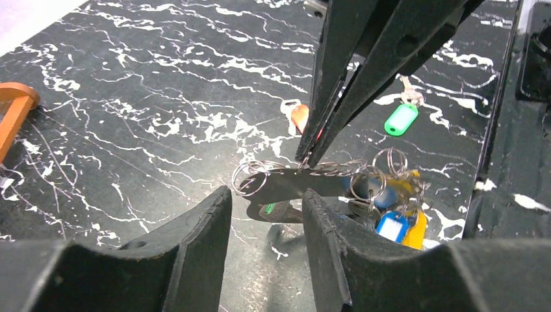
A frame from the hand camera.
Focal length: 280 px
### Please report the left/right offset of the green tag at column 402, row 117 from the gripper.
Right by 0.149 m

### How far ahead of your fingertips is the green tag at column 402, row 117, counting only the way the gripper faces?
0.152 m

